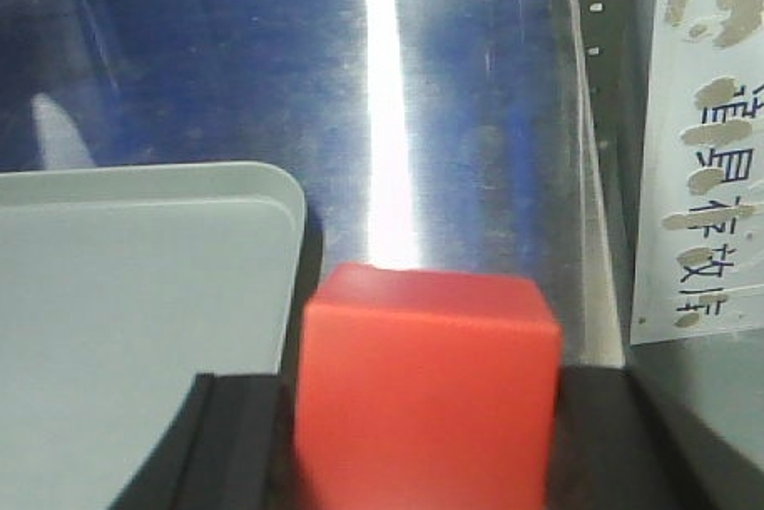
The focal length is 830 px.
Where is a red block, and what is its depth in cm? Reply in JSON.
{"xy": [430, 368], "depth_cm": 10.2}
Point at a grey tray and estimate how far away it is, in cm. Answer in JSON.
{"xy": [59, 305], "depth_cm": 36.1}
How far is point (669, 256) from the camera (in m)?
1.04
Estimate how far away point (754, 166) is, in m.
0.93
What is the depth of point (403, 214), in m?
0.37
